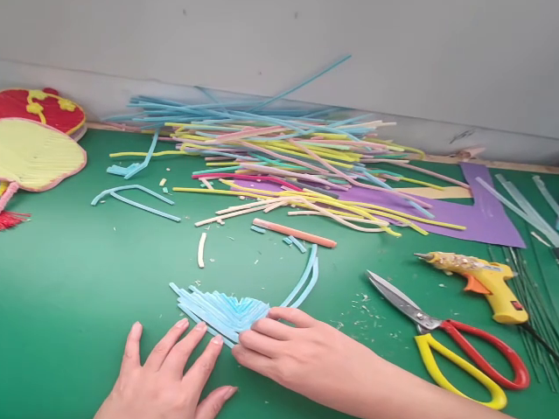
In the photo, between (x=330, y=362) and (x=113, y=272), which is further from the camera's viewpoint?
(x=113, y=272)

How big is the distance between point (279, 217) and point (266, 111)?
261 millimetres

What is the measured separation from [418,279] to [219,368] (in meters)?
0.305

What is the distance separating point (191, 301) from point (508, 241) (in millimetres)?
499

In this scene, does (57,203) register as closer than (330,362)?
No

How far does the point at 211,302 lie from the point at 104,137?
1.430 ft

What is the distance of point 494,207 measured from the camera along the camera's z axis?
581 millimetres

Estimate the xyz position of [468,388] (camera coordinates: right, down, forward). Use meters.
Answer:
(0.198, 0.253, 0.308)

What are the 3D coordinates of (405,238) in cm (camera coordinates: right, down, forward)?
(17.8, 6.2, 46.7)

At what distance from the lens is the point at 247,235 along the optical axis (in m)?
0.385

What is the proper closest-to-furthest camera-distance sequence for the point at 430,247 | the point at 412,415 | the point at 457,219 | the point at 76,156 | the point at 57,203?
the point at 412,415 < the point at 57,203 < the point at 76,156 < the point at 430,247 < the point at 457,219

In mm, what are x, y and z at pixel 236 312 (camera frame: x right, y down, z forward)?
(-46, 153, 287)

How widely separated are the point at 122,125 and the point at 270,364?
56.9 centimetres

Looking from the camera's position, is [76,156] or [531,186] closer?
[76,156]

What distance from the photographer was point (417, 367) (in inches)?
12.24

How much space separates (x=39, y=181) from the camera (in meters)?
0.348

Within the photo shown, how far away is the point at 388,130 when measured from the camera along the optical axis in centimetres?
63.7

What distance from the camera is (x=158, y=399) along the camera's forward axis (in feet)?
0.570

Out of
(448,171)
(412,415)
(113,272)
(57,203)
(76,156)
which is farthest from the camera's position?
(448,171)

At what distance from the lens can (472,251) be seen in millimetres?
485

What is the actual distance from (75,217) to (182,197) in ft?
0.521

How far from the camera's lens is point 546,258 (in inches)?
20.38

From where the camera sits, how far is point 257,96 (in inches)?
20.56
